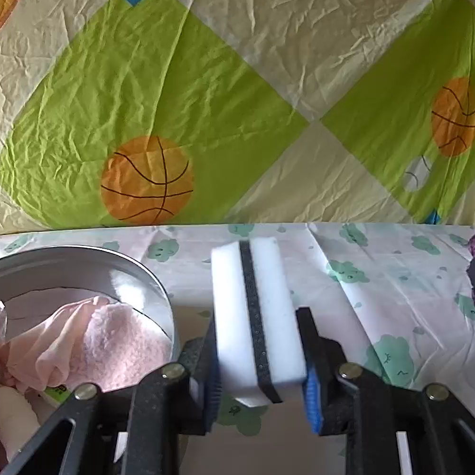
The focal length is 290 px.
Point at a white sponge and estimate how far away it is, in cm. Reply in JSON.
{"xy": [260, 352], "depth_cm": 8.7}
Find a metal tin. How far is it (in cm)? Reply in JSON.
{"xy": [99, 270], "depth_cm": 24.6}
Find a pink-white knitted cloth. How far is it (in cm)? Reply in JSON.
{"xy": [99, 341], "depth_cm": 14.1}
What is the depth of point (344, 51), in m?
0.35
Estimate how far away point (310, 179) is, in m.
0.46
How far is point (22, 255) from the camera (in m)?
0.23
